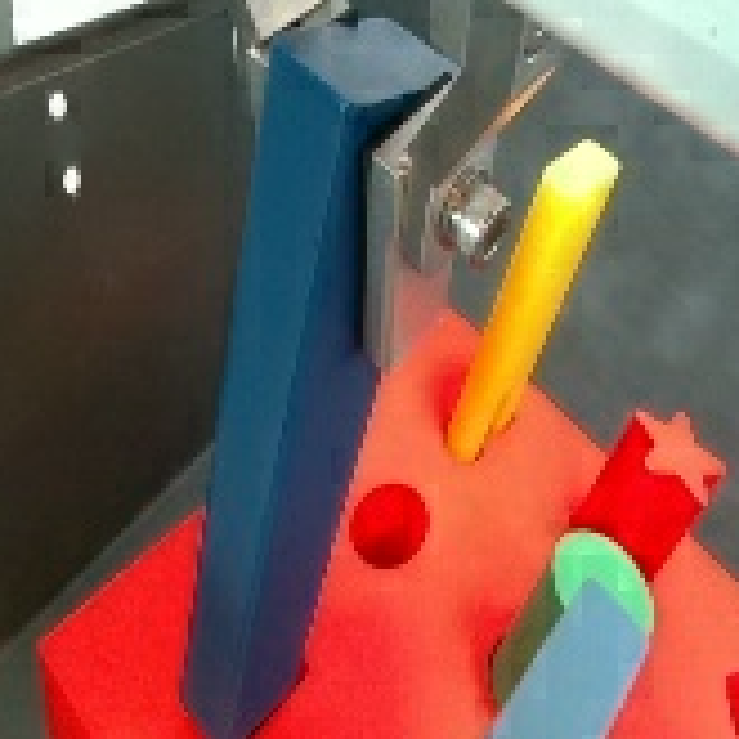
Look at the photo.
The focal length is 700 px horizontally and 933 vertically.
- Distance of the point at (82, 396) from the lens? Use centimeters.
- 25.8 centimeters
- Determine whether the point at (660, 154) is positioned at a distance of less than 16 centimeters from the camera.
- no
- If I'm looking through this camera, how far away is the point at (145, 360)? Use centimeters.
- 28.3 centimeters
